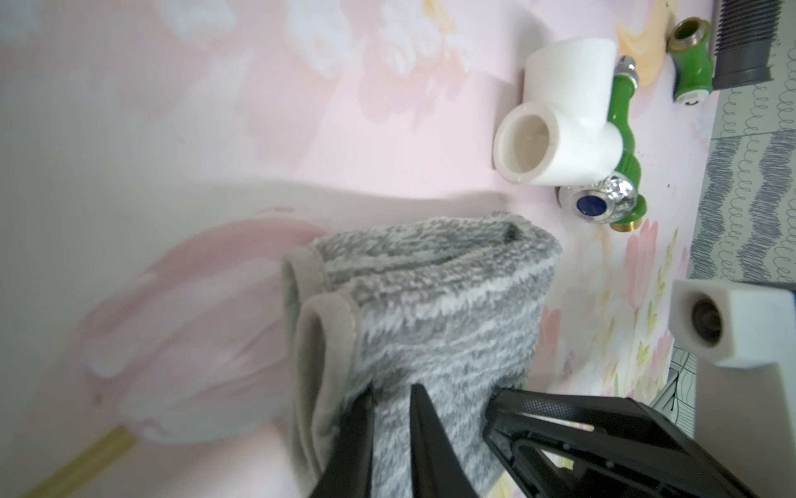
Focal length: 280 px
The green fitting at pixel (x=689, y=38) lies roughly 37.9 centimetres from the fingertips.
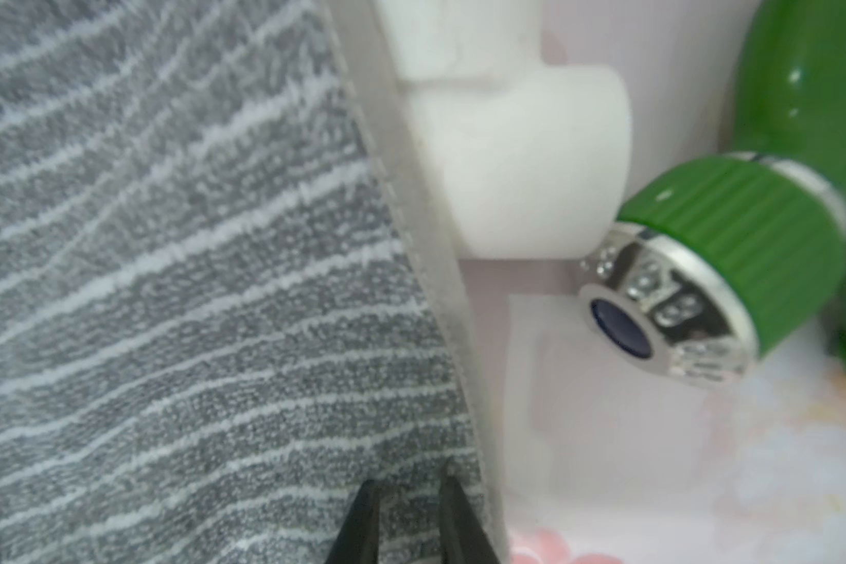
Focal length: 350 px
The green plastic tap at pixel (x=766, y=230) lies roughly 9.4 centimetres from the fingertips.
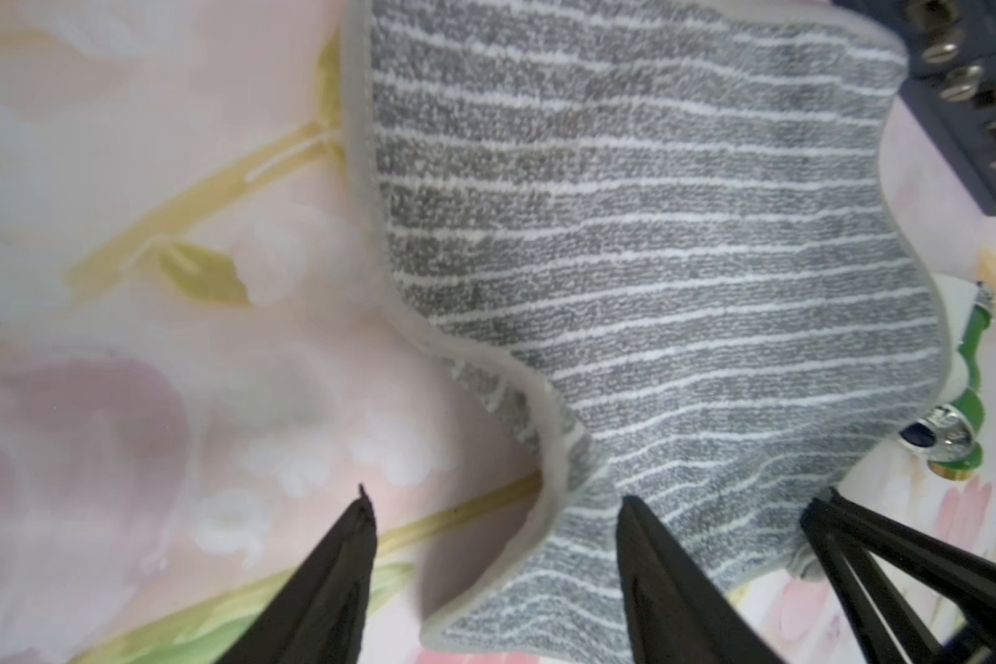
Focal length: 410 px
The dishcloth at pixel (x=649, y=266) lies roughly 9.0 centimetres from the fingertips.
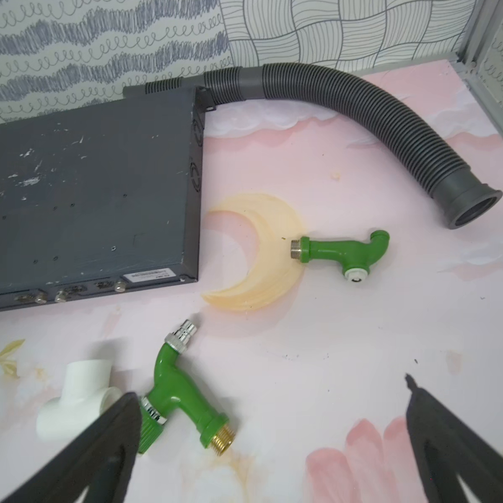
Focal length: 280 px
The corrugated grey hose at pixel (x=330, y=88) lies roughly 40.1 centimetres from the fingertips.
